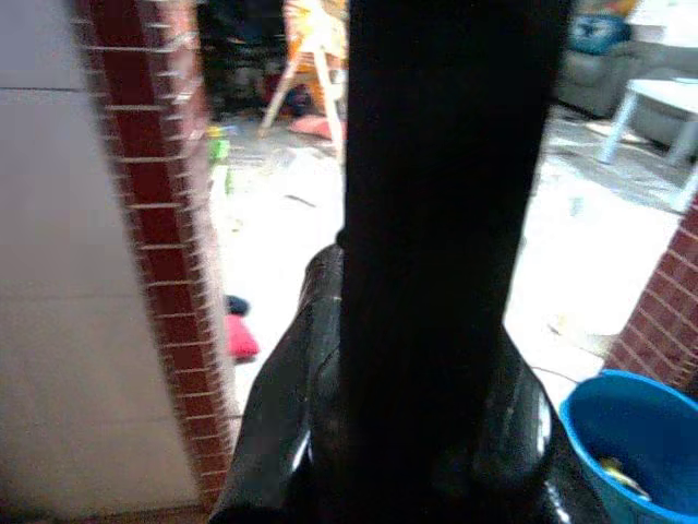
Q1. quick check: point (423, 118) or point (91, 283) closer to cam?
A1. point (423, 118)

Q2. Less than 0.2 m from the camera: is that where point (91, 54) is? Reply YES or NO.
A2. NO

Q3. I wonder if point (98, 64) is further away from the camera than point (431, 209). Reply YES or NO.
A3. YES

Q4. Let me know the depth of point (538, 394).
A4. 0.066 m

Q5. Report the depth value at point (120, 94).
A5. 0.413 m

